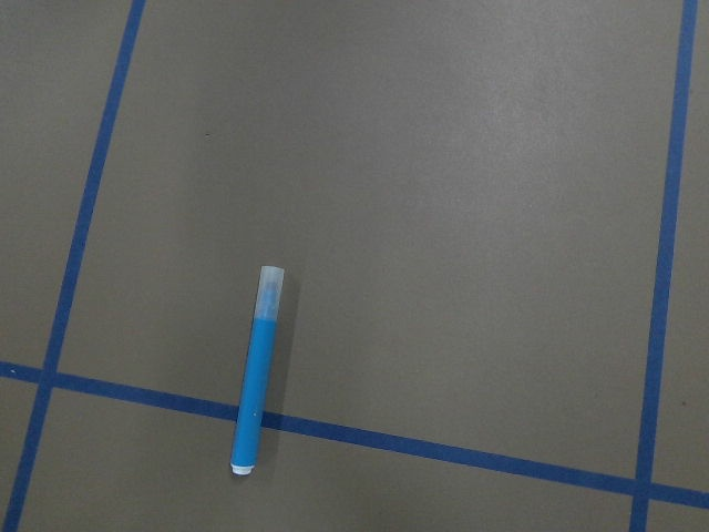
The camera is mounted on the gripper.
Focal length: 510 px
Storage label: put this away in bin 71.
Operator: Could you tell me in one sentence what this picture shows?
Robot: A blue pen or marker with a pale cap lies on a plain grey-brown surface crossed by dark blue lines.
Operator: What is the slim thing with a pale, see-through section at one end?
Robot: It looks like a blue pen or marker.
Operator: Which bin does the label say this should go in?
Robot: Bin 71
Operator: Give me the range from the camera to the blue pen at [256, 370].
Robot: roughly 0.329 meters
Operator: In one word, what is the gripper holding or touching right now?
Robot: Nothing
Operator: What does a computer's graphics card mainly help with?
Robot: Rendering images and video
